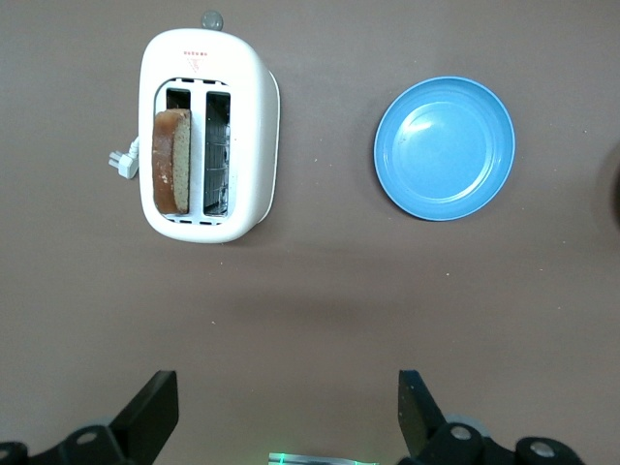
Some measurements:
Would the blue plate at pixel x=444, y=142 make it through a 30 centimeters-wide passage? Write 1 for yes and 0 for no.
1

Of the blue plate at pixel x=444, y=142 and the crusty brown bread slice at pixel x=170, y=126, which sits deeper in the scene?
The blue plate.

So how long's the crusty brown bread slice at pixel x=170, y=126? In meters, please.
0.098 meters.

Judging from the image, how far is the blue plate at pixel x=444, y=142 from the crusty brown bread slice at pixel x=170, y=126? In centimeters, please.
37.5 centimeters.

